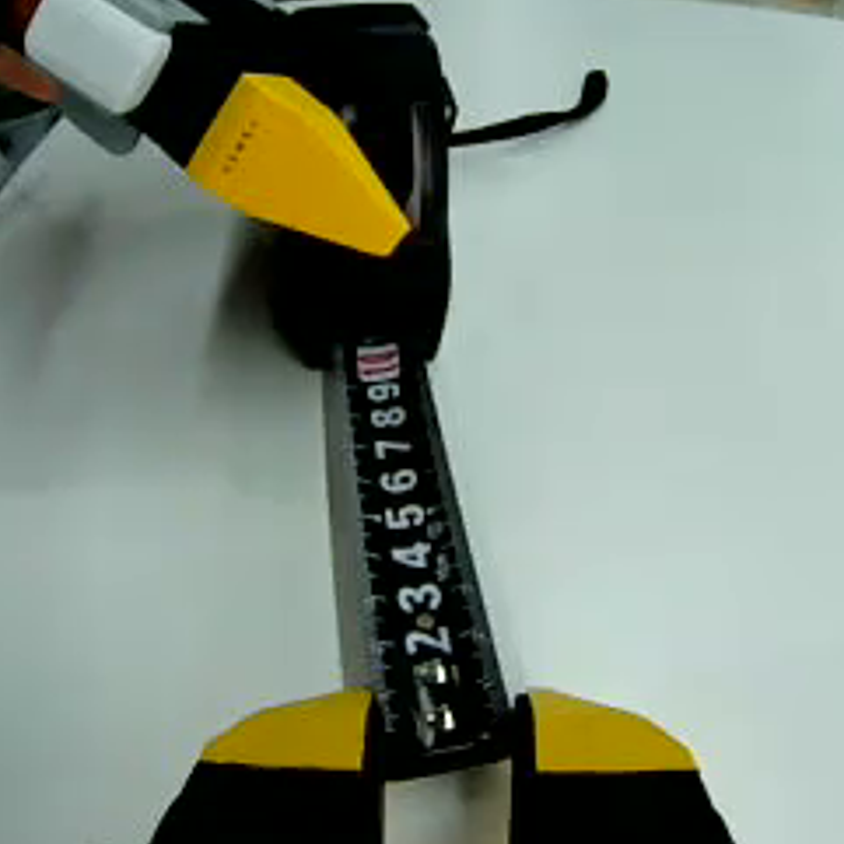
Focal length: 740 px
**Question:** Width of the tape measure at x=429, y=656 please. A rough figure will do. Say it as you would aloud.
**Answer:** twenty-two millimetres

